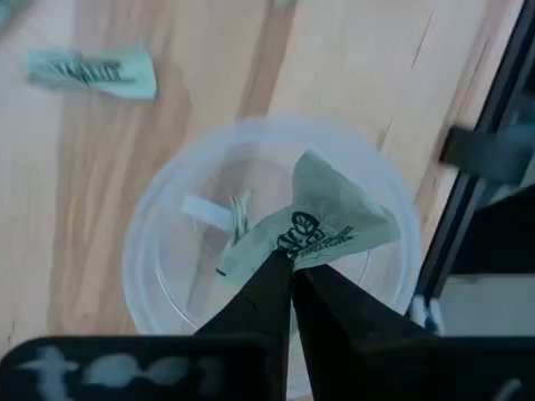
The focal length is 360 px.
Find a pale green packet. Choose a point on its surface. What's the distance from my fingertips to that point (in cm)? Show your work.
Where the fingertips would meet: pixel (295, 268), depth ≈ 11.0 cm
Pale green packet: pixel (117, 72), depth ≈ 18.2 cm
Forward = object depth - fingertip depth = 18.2 - 11.0 = 7.2 cm
Right of the fingertips ≈ -8.3 cm
Down from the fingertips ≈ -8.6 cm
Total distance = √(forward² + right² + down²) = √(7.2² + (-8.3)² + (-8.6)²) = 14.0 cm
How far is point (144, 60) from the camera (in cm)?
18.3
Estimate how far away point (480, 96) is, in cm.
21.9
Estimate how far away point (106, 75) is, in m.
0.181
